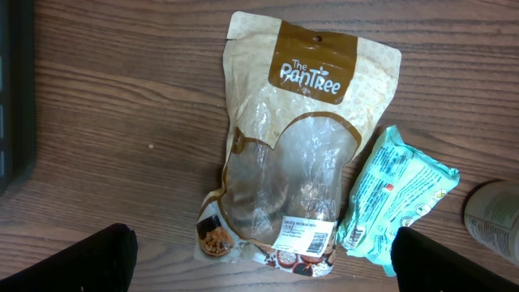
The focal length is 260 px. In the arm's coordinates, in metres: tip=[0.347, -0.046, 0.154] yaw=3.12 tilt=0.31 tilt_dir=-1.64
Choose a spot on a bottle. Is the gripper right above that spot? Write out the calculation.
Bottle: pixel (491, 216)
Spot straight below the gripper: (257, 166)
Offset right in the picture ≈ 0.209 m
Offset up in the picture ≈ -0.046 m
Picture right, in the arm's axes = (cos(yaw), sin(yaw)) = (cos(3.12), sin(3.12)) = (-1.000, 0.022)
Picture up, in the arm's axes = (-sin(yaw), cos(yaw)) = (-0.022, -1.000)
Move = offset right × picture right + offset up × picture up = 0.209 × (-1.000, 0.022) + (-0.046) × (-0.022, -1.000) = (-0.208, 0.051) m
Goal = tip + move = (0.347, -0.046) + (-0.208, 0.051) = (0.139, 0.005) m
Distance to move = √((-0.208)² + 0.051²) = 0.214 m
Lined up (within 0.02 m)? 0.214 ≥ 0.02, so no
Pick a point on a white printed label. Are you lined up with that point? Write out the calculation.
White printed label: pixel (305, 234)
Spot straight below the gripper: (257, 166)
Offset right in the picture ≈ 0.042 m
Offset up in the picture ≈ -0.061 m
Picture right, in the arm's axes = (cos(yaw), sin(yaw)) = (cos(3.12), sin(3.12)) = (-1.000, 0.022)
Picture up, in the arm's axes = (-sin(yaw), cos(yaw)) = (-0.022, -1.000)
Move = offset right × picture right + offset up × picture up = 0.042 × (-1.000, 0.022) + (-0.061) × (-0.022, -1.000) = (-0.041, 0.062) m
Goal = tip + move = (0.347, -0.046) + (-0.041, 0.062) = (0.306, 0.016) m
Distance to move = √((-0.041)² + 0.062²) = 0.074 m
Lined up (within 0.02 m)? 0.074 ≥ 0.02, so no
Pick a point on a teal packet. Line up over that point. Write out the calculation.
Teal packet: pixel (404, 182)
Spot straight below the gripper: (257, 166)
Offset right in the picture ≈ 0.127 m
Offset up in the picture ≈ -0.015 m
Picture right, in the arm's axes = (cos(yaw), sin(yaw)) = (cos(3.12), sin(3.12)) = (-1.000, 0.022)
Picture up, in the arm's axes = (-sin(yaw), cos(yaw)) = (-0.022, -1.000)
Move = offset right × picture right + offset up × picture up = 0.127 × (-1.000, 0.022) + (-0.015) × (-0.022, -1.000) = (-0.127, 0.018) m
Goal = tip + move = (0.347, -0.046) + (-0.127, 0.018) = (0.220, -0.028) m
Distance to move = √((-0.127)² + 0.018²) = 0.128 m
Lined up before the move (within 0.02 m)? 0.128 ≥ 0.02, so no
